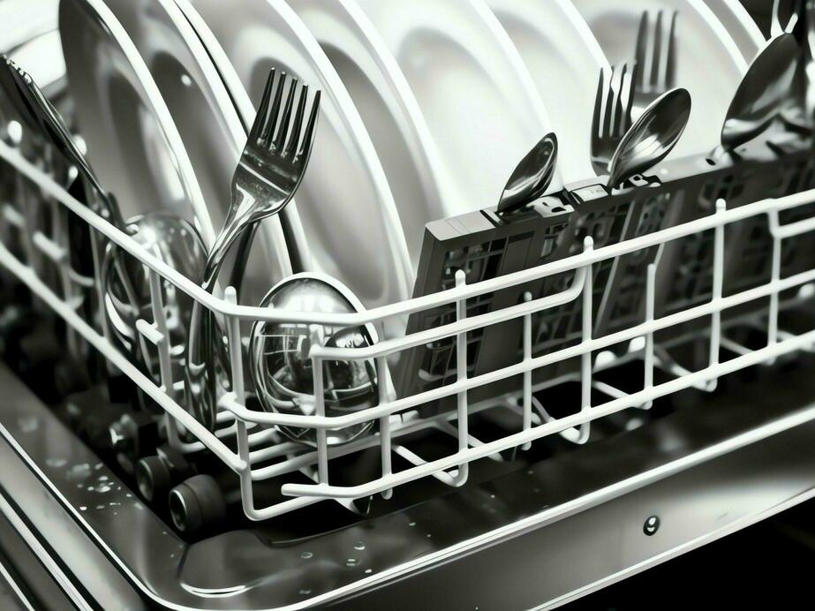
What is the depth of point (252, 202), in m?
0.570
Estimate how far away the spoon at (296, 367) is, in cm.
57.3
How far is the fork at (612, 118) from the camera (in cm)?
65.0
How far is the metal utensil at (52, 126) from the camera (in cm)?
62.9
